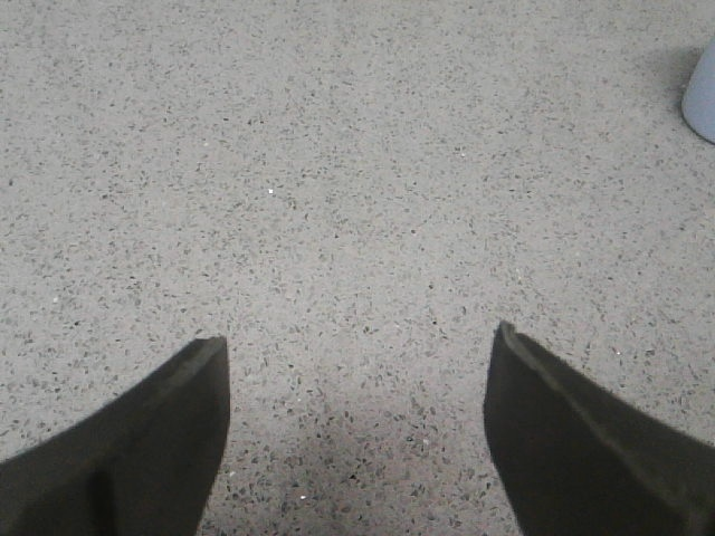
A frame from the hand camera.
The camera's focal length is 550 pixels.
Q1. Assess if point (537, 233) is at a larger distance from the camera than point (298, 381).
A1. Yes

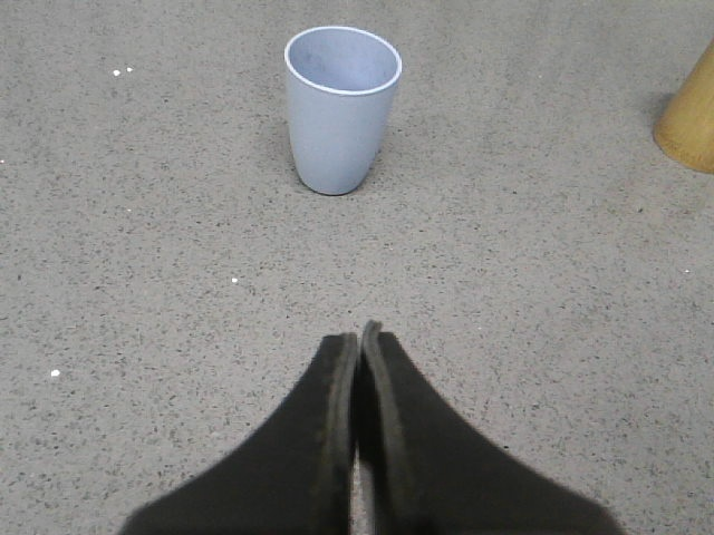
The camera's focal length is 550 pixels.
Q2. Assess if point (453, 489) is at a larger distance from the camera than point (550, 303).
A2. No

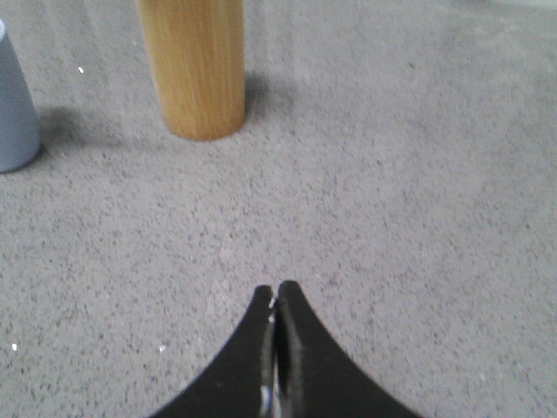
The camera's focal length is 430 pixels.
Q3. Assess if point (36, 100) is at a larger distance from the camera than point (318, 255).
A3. Yes

